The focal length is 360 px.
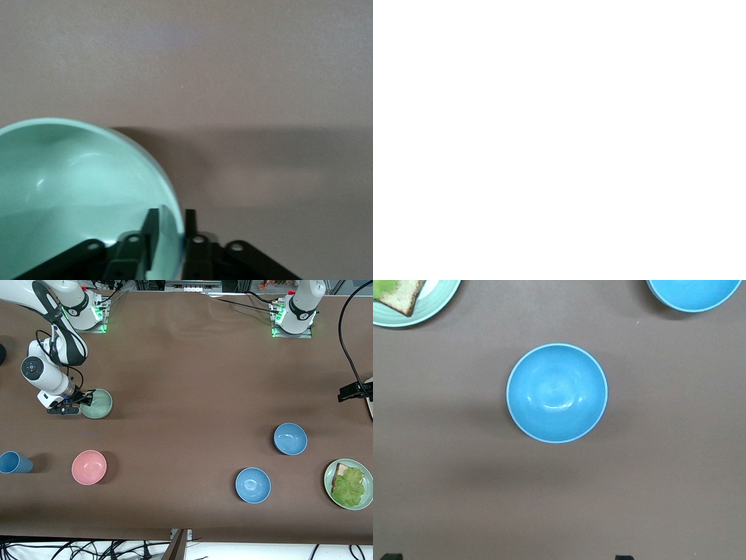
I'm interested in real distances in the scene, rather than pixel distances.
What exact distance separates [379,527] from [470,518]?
148 millimetres

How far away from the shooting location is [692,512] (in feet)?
1.965

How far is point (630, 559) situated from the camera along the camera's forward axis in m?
0.144

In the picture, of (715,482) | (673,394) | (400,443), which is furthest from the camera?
(715,482)

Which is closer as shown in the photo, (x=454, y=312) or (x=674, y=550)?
(x=454, y=312)

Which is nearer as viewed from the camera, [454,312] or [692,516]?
[454,312]

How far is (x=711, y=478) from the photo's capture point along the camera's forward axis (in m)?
0.590

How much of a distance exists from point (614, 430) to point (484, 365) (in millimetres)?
218

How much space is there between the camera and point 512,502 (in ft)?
1.837

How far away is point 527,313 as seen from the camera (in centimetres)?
50.4

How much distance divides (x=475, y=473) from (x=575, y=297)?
0.298 m

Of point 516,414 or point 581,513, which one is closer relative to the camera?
point 516,414

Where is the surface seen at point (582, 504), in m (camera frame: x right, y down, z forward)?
(0.036, 0.135, 0.574)

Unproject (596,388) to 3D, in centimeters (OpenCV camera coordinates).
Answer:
(4.9, -4.3, 49.4)

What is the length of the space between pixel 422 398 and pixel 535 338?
186 mm

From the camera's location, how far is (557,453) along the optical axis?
55.2cm

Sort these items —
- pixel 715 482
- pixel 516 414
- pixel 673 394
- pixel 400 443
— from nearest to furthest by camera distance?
1. pixel 516 414
2. pixel 400 443
3. pixel 673 394
4. pixel 715 482

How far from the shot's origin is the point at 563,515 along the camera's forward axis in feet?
1.884

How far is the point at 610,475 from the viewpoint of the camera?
1.866ft

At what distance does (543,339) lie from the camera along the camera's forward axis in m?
0.514

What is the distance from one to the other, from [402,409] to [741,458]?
1.751 ft

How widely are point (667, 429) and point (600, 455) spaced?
0.364ft

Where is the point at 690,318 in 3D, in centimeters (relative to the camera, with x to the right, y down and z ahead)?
(18.8, -14.6, 53.2)
